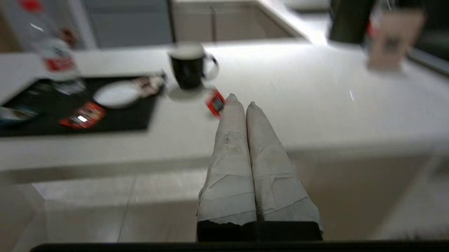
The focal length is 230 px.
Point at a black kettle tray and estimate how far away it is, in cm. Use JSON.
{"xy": [57, 105], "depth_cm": 52.5}
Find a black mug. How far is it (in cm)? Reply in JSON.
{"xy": [189, 56], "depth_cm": 52.6}
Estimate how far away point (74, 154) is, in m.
0.405
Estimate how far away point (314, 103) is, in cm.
52.3
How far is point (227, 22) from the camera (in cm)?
198.3
